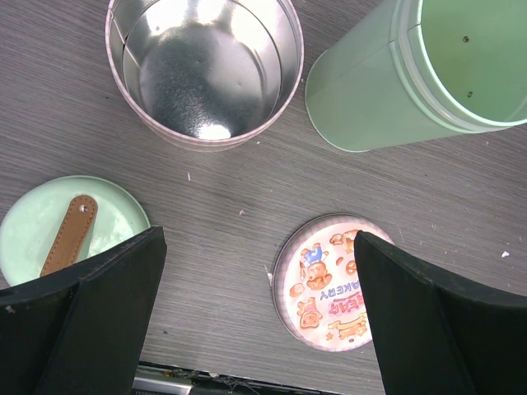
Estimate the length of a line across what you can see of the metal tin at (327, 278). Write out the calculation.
Real size: about 12.8 cm
Edge pixels: (313, 347), (342, 214)
Apparent size = sqrt((342 - 313)^2 + (347 - 214)^2) = 136 px
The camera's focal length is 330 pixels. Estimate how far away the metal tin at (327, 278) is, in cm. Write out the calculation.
Depth = focal length * real size / apparent size = 330 * 12.8 / 136 = 31.1 cm
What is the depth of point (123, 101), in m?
0.27
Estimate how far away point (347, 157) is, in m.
0.32
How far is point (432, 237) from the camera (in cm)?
34.8
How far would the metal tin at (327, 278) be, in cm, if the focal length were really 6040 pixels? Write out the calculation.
Depth = focal length * real size / apparent size = 6040 * 12.8 / 136 = 568.5 cm
